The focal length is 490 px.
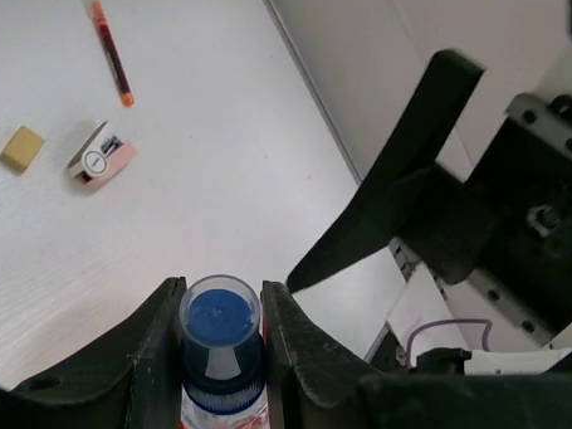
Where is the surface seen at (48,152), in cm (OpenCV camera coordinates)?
(-21.0, -5.5, 42.0)

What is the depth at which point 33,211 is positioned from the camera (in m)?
0.39

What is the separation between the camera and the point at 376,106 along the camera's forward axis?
830 millimetres

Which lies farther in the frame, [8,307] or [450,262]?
[8,307]

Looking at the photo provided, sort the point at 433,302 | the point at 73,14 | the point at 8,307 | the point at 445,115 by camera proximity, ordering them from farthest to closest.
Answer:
the point at 433,302 → the point at 73,14 → the point at 8,307 → the point at 445,115

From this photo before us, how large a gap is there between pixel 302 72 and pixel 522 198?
24.35 inches

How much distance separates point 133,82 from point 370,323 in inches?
18.18

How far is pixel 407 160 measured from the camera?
0.21 meters

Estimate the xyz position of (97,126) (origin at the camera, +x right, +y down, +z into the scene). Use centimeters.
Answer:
(-18.3, -8.5, 46.8)

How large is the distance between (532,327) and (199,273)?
34.6cm

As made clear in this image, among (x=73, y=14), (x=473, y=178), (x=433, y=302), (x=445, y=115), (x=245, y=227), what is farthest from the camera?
(x=433, y=302)

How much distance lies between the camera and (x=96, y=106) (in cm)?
47.3

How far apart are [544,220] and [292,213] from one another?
0.46 m

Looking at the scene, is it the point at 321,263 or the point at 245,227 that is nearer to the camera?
the point at 321,263

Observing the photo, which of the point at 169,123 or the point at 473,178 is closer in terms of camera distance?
the point at 473,178

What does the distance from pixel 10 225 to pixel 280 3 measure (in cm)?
61.7

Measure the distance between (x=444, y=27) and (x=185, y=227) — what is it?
49.4 centimetres

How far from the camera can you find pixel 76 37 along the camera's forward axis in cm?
47.7

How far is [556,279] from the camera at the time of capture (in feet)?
0.72

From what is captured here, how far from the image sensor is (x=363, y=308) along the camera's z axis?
0.72 meters

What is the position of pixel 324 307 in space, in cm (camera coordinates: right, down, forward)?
(5.1, 12.4, 65.4)

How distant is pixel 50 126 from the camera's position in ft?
1.41

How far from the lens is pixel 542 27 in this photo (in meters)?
0.69
